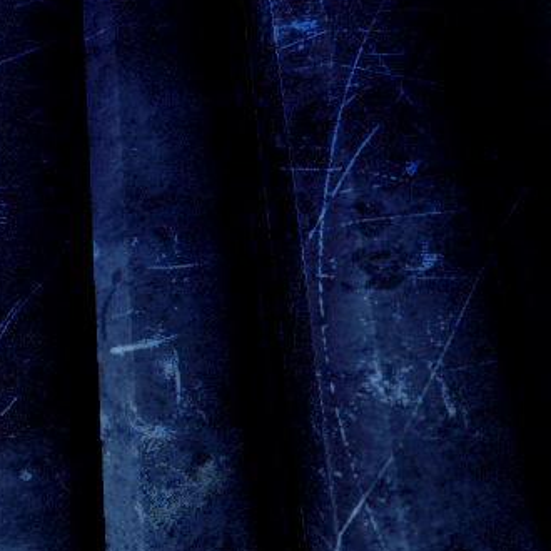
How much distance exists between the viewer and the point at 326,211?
83 centimetres

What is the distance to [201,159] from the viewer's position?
43.8 inches

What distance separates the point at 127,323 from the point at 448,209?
2.10 feet

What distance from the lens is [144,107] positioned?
1104mm

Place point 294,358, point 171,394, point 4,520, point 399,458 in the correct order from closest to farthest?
point 399,458 < point 294,358 < point 171,394 < point 4,520

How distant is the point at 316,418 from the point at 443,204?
15.3 inches

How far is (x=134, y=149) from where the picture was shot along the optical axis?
110 centimetres

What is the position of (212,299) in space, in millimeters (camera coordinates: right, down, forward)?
(-121, 40, 1096)

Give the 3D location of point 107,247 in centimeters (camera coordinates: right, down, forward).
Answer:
(-34, -6, 111)

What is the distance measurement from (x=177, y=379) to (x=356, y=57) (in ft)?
2.23

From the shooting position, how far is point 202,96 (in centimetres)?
112

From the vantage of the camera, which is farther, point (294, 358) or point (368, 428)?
point (294, 358)

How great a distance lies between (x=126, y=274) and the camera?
1081mm

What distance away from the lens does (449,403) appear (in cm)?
80

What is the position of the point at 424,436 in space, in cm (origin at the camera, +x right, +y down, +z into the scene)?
(21, 22, 79)

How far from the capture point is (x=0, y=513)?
134 cm

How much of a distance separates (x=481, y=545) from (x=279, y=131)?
689 mm

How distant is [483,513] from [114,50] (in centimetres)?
108

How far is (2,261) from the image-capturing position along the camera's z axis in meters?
1.37

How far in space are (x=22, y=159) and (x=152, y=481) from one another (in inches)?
33.9

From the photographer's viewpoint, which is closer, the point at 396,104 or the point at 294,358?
the point at 396,104

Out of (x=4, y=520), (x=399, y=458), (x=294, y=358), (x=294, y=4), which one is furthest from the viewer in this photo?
(x=4, y=520)

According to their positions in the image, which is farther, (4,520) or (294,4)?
(4,520)
